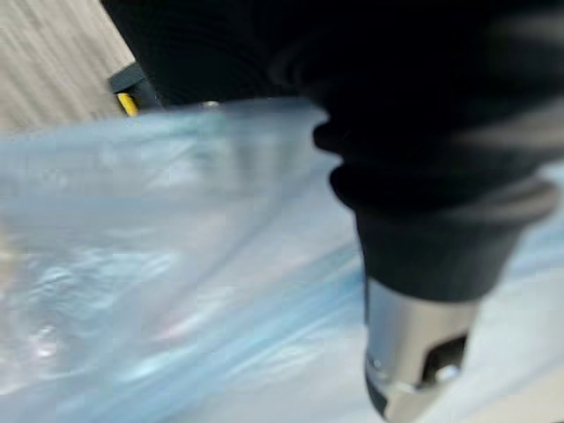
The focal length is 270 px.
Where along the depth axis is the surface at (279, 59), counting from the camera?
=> 6.7 cm
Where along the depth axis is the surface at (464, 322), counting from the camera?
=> 7.6 cm
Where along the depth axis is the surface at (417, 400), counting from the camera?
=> 9.1 cm
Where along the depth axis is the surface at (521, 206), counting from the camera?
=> 5.6 cm
